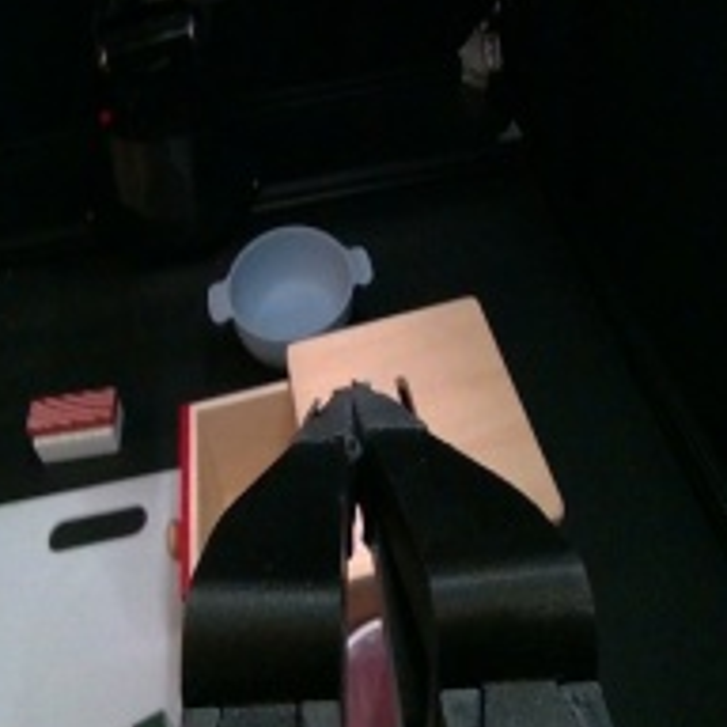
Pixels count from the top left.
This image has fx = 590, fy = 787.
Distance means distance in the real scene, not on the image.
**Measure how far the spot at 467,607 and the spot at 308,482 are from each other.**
3.3 cm.

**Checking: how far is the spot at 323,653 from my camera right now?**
7.1 cm.

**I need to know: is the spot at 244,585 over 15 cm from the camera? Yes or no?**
No.

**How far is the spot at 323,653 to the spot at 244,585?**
1.2 cm.

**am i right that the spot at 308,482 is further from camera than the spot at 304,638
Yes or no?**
Yes.

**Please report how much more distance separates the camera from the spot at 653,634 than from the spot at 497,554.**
34.3 cm.

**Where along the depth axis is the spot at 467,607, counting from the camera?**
7.3 cm.

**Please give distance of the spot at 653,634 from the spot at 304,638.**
42.1 cm.

